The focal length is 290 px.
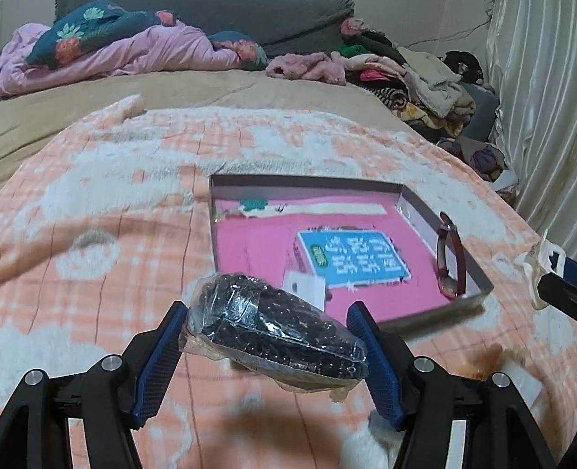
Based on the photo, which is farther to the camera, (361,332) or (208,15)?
(208,15)

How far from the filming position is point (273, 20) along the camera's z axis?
1.535 metres

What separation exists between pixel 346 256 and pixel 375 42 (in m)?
1.797

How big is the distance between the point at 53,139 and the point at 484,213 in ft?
3.020

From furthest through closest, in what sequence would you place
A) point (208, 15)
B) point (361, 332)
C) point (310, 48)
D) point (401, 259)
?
point (310, 48)
point (208, 15)
point (401, 259)
point (361, 332)

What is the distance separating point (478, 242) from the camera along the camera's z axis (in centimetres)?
41.0

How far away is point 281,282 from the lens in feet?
0.895

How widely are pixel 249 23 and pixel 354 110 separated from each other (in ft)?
3.994

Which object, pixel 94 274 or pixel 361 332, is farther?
pixel 94 274

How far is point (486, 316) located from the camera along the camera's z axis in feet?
0.936

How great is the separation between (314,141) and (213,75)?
2.567ft

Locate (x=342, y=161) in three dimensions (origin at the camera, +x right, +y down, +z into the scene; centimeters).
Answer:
(10.6, -14.3, 54.6)

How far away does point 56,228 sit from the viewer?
0.744 ft

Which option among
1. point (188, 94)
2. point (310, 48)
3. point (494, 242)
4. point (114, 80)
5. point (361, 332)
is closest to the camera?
point (361, 332)

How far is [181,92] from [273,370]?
938mm

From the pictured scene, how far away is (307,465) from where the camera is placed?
149mm

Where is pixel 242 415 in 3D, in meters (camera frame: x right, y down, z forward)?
(-0.029, 0.125, 0.169)

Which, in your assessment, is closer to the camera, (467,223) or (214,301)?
(214,301)

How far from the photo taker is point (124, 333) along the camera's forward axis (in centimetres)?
19.5

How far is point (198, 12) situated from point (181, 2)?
149 mm

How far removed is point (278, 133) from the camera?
1.941ft

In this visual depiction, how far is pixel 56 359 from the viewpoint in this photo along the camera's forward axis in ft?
0.507

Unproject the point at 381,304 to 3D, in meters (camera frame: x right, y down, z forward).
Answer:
(0.095, 0.070, 0.275)
